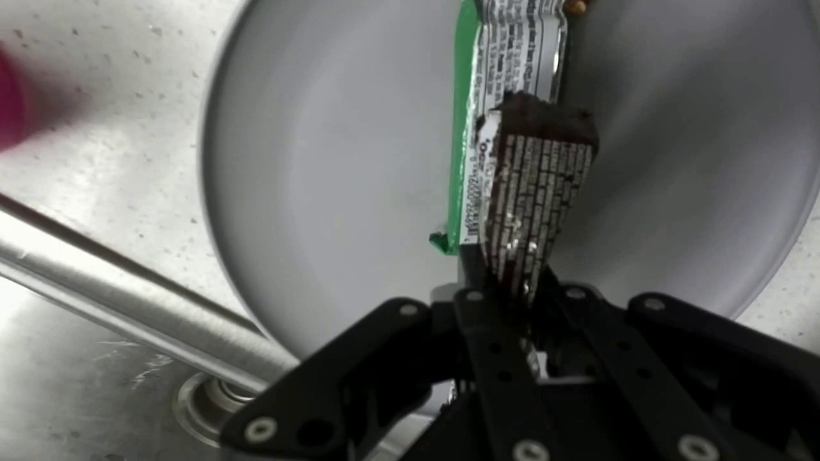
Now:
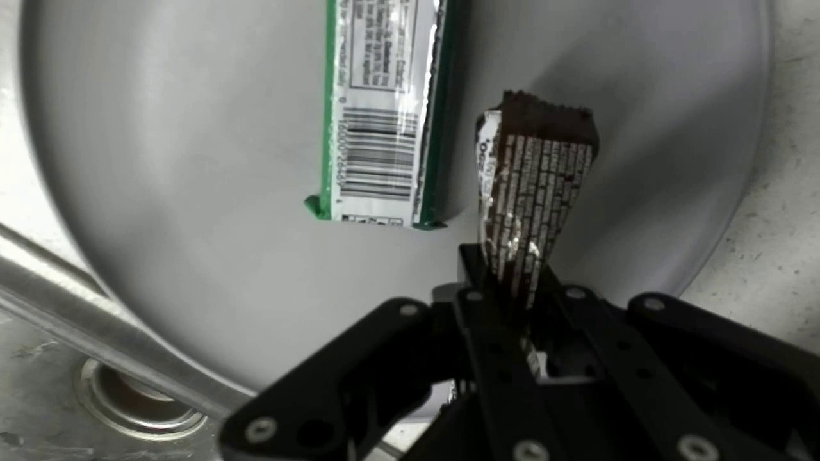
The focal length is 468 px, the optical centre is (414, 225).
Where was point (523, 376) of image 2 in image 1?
on the gripper
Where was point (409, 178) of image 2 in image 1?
hidden
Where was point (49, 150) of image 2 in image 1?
[223, 211]
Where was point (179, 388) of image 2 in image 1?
hidden
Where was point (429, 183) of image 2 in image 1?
hidden
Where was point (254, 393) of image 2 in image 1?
hidden
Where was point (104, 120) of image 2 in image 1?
[265, 181]
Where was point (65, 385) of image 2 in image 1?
[164, 408]
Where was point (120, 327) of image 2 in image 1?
[262, 355]
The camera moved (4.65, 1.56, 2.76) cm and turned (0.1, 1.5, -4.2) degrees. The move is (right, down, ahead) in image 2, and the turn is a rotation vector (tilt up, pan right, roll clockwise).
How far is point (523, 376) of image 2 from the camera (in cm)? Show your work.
In image 1: it moves with the camera, so can't triangulate
Estimated depth ≈ 8.7 cm
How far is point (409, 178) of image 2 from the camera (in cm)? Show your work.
In image 1: hidden, so can't triangulate
Estimated depth ≈ 16.3 cm
